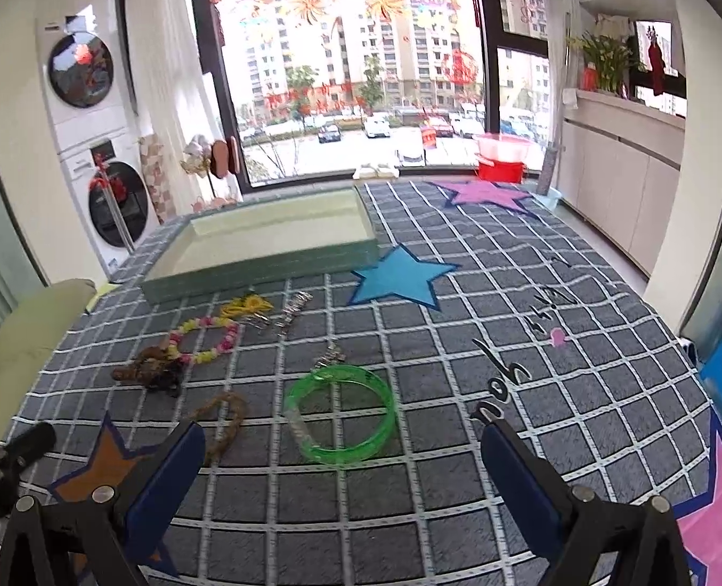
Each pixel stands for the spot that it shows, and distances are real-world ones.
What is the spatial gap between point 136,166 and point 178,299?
1769mm

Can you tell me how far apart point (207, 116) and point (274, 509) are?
2.227 meters

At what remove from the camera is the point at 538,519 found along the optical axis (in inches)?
2.28

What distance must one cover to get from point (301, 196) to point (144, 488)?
1.637ft

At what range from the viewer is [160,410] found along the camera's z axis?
0.717 ft

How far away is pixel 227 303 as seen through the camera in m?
0.332

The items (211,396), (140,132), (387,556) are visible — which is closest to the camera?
(387,556)

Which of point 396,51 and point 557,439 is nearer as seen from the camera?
point 557,439

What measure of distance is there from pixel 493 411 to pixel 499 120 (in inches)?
88.74

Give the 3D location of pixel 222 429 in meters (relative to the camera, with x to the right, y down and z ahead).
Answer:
(-0.099, 0.096, 0.205)

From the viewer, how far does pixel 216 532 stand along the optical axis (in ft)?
0.463

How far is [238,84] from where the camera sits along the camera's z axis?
68.35 inches

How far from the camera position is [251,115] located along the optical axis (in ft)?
6.204

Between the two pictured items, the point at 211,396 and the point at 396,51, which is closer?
the point at 211,396

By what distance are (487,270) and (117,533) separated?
0.369 m

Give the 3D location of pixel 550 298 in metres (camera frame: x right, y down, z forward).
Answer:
(0.192, 0.001, 0.294)

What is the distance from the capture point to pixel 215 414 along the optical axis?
0.216 metres

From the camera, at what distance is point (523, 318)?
277 mm

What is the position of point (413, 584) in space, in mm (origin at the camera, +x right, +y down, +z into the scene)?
(30, 146, 116)

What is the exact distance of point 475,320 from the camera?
0.279 m

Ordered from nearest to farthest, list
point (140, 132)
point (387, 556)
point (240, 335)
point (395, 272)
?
point (387, 556) < point (240, 335) < point (395, 272) < point (140, 132)

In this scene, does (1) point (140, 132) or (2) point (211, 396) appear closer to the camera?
(2) point (211, 396)

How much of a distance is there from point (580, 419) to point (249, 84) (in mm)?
2322
